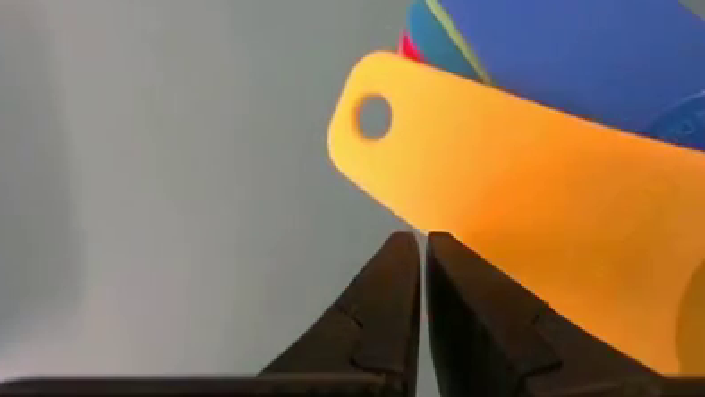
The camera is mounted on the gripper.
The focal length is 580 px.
how far is pixel x=278, y=185 from pixel x=498, y=310 in real life
Around 13.8 cm
Quick one: pixel x=560, y=25 or pixel x=278, y=185, which is farther out from the camera?
Pixel x=278, y=185
How much depth separates pixel x=498, y=310 from pixel x=206, y=351?
Around 15.0 cm
I'd like the distance from the camera to pixel x=253, y=90.
Around 20.1 cm
Give the depth of pixel x=106, y=33 relative to the camera.
Around 22.0 cm
Could you estimate how far pixel x=38, y=174 is from the camera?
Around 24.3 cm
Taking depth into account, what's the distance between pixel x=106, y=33 and pixel x=206, y=351?
Around 12.7 cm
